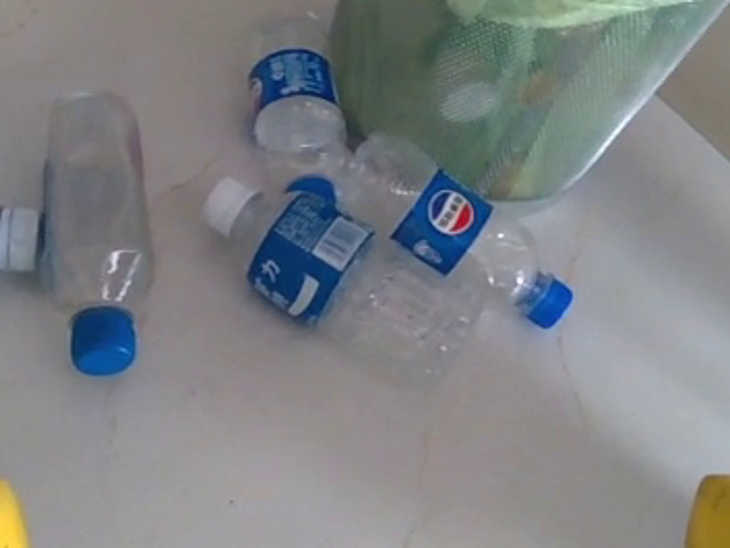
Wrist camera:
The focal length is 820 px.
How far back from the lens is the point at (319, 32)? 545 mm.
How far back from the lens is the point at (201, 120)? 537 mm.
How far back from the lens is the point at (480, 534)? 425 mm.
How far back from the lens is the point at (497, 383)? 483 mm.
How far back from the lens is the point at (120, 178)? 425 mm.
